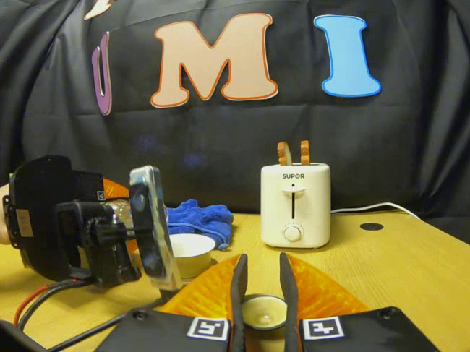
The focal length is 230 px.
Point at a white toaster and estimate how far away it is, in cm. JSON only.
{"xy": [292, 184], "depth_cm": 38.4}
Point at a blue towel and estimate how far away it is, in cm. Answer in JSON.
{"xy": [205, 220], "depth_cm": 43.0}
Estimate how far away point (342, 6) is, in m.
0.559
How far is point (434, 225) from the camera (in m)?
0.541
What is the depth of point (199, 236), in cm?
31.3
